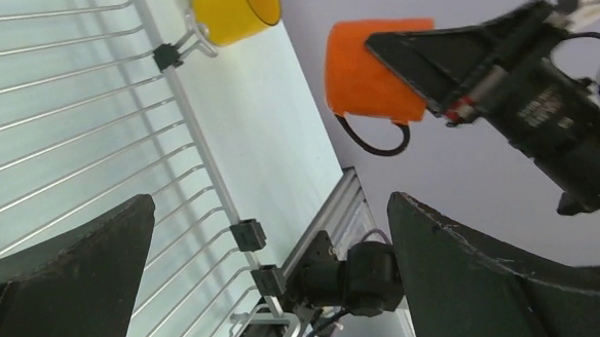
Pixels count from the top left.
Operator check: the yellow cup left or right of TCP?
left
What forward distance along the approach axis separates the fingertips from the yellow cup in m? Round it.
0.36 m
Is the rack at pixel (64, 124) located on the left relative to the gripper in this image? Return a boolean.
true
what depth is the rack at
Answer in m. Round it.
0.34 m
